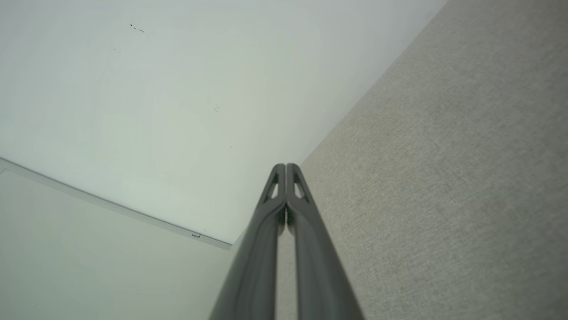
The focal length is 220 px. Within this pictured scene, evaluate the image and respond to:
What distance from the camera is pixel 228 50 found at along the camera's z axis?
542 millimetres

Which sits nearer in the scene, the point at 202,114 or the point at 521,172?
the point at 521,172

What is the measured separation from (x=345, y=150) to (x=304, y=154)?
1.145 feet

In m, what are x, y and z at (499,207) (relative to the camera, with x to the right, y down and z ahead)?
(0.151, 0.035, 0.145)

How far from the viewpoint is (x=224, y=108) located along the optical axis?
25.03 inches

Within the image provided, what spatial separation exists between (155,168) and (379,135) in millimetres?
793

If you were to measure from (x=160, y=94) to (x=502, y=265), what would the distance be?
748 mm

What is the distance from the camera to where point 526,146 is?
0.474 ft

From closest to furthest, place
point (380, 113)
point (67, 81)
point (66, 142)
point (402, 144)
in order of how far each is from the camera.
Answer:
point (402, 144), point (380, 113), point (67, 81), point (66, 142)

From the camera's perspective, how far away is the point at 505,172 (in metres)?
0.150

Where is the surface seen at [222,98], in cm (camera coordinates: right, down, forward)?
(-17.4, -16.9, 61.6)

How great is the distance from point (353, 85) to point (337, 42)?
0.112 metres

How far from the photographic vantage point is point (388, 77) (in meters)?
0.353

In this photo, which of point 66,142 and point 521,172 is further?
point 66,142

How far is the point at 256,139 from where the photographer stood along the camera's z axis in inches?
27.03

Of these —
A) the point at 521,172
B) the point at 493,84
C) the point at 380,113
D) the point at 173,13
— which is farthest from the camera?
the point at 173,13

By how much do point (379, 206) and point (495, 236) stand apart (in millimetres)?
103

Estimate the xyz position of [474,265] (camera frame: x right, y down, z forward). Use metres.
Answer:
(0.132, 0.075, 0.144)

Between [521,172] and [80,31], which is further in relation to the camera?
[80,31]

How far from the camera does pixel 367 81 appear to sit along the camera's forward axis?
0.557 meters

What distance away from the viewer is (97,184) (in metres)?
0.890

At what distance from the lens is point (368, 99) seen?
1.220 ft

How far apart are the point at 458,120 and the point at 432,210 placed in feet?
0.294
